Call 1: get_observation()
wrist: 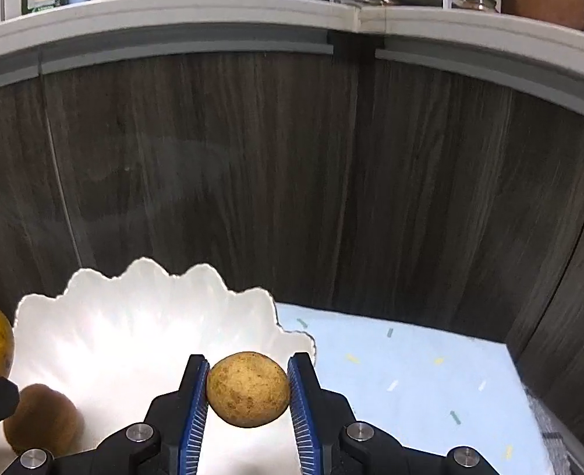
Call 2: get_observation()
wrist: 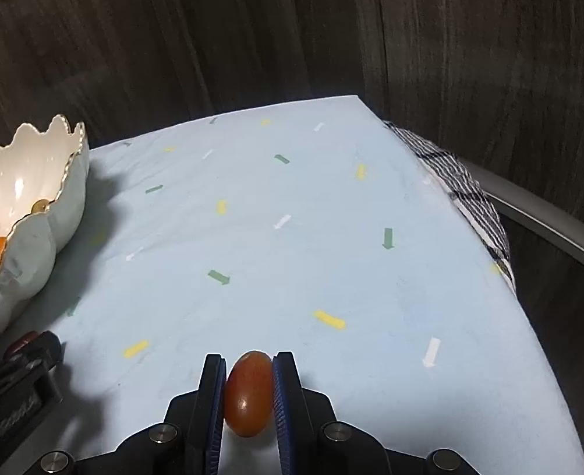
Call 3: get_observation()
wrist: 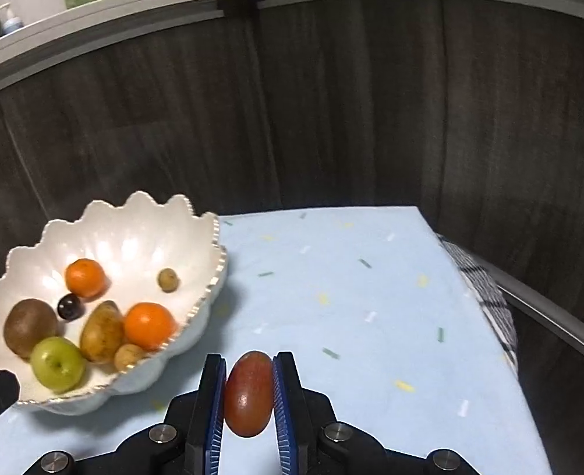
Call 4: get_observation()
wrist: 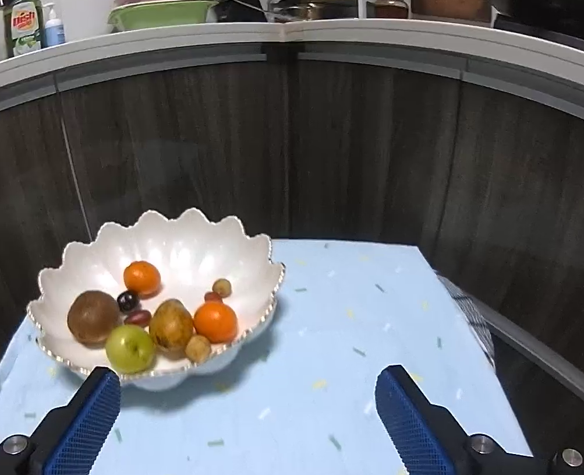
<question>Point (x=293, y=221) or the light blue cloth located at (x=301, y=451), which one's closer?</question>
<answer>The light blue cloth located at (x=301, y=451)</answer>
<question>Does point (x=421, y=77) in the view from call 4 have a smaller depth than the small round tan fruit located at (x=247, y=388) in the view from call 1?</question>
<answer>Nope</answer>
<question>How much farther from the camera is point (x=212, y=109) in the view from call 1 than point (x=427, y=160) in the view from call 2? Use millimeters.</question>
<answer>191mm</answer>
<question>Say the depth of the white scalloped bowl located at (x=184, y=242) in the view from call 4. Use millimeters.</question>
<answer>Around 470mm</answer>
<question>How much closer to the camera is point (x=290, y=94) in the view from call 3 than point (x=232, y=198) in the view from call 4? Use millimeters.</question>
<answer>149mm</answer>
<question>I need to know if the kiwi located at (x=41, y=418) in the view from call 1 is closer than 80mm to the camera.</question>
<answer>Nope</answer>
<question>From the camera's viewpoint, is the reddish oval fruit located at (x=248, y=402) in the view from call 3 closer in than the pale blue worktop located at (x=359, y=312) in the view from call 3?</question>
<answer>Yep</answer>
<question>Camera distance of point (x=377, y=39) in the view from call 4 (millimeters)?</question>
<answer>Around 475mm</answer>
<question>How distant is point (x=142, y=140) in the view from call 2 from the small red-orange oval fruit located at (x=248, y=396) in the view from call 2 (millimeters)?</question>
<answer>Around 318mm</answer>
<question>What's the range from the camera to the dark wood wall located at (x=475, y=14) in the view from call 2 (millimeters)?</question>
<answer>Around 216mm</answer>
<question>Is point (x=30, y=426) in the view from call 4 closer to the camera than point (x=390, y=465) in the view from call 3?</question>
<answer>Nope</answer>
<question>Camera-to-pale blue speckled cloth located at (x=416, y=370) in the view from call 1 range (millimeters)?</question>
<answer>Around 316mm</answer>
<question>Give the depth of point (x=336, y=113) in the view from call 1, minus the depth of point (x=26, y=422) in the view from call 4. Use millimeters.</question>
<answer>292mm</answer>
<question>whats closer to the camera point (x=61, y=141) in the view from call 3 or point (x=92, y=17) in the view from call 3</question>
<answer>Point (x=92, y=17) in the view from call 3</answer>
